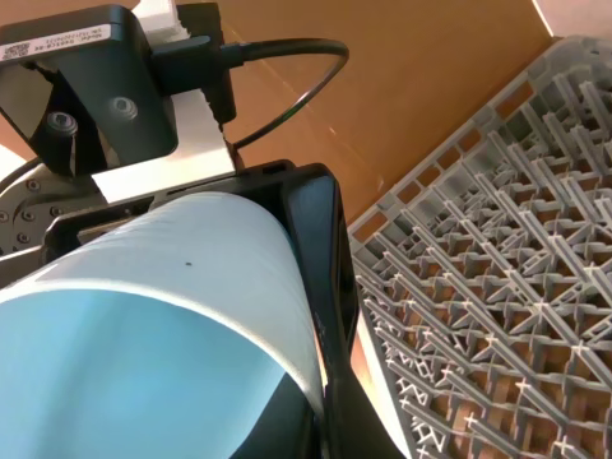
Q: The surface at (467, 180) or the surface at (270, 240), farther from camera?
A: the surface at (467, 180)
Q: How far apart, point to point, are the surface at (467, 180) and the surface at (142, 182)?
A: 55.8 cm
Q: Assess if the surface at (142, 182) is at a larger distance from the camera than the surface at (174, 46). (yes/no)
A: yes
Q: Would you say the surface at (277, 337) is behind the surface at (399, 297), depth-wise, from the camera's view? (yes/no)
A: no
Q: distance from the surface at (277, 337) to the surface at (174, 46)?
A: 10.6 cm
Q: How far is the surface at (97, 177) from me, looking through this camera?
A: 16.7 cm
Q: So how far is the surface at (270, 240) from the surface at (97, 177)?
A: 8.6 cm
